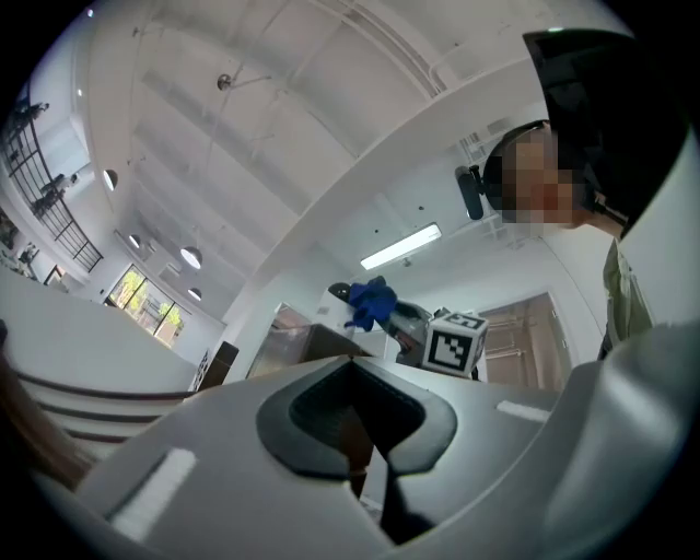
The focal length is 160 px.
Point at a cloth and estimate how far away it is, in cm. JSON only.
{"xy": [373, 300], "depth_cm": 27.4}
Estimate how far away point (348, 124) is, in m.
1.686
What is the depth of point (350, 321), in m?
0.271
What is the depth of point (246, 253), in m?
3.811
